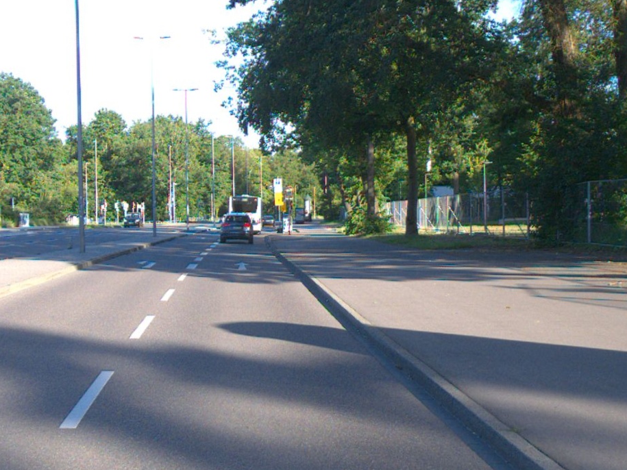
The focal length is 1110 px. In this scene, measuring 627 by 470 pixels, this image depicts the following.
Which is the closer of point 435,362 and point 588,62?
point 435,362

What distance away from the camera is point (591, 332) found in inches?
510

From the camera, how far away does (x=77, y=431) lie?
7.78m

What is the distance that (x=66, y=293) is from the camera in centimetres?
2102

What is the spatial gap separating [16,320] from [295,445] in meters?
9.11

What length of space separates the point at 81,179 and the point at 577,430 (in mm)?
33948

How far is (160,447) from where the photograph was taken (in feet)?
24.2

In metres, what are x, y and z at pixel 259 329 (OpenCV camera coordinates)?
(-0.74, 1.23, 15.06)

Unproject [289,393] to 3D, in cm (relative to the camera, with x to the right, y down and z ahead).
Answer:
(-21, 134, 984)

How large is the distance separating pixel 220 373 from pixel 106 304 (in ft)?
27.2

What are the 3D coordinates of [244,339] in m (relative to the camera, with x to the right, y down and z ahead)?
(-0.87, 1.25, 13.89)

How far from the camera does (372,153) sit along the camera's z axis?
6258cm

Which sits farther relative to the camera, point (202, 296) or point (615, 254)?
point (615, 254)

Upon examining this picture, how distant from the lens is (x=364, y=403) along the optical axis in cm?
932

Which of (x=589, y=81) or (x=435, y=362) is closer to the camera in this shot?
(x=435, y=362)

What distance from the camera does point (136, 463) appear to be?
6943 mm

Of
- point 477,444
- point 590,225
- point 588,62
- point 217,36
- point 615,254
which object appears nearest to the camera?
point 477,444

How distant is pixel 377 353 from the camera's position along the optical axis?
12.7 metres

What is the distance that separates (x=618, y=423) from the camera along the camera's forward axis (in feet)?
25.8

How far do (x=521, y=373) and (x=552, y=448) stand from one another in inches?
115

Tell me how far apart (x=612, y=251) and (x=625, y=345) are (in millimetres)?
19883

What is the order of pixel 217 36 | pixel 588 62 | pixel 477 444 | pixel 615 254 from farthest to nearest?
pixel 217 36 → pixel 588 62 → pixel 615 254 → pixel 477 444

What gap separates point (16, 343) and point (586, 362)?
21.5 ft
